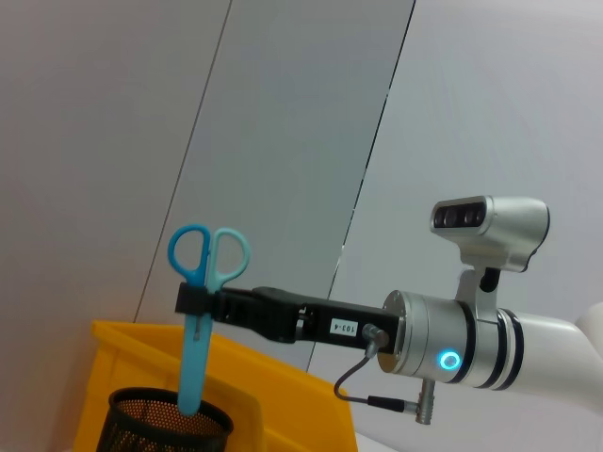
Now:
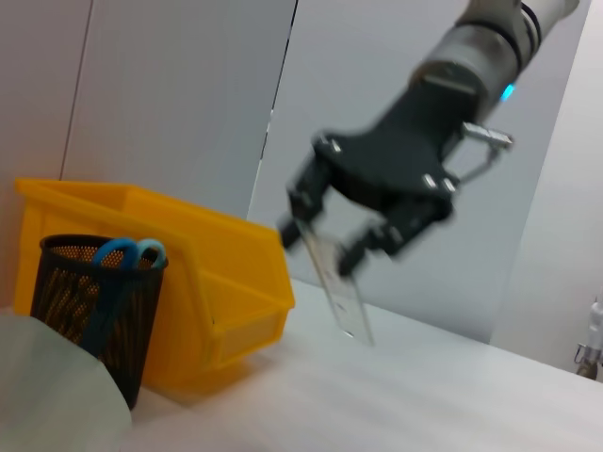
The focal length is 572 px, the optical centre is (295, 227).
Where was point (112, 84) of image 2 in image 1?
[194, 230]
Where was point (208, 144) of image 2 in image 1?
[279, 286]
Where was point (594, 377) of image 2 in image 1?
out of view
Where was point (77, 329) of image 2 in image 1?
out of view
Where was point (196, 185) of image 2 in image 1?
hidden
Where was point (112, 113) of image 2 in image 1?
[191, 257]
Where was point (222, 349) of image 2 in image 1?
out of view
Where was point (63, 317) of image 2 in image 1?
out of view
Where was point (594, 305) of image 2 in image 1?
out of view
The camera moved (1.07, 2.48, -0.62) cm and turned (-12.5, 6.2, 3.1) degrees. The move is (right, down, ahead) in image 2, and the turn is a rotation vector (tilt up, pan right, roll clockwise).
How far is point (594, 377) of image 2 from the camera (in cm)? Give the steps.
In image 1: out of view, so can't triangulate
Estimated depth ≈ 213.9 cm
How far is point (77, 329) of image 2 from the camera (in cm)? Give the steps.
In image 1: out of view, so can't triangulate
Estimated depth ≈ 36.0 cm
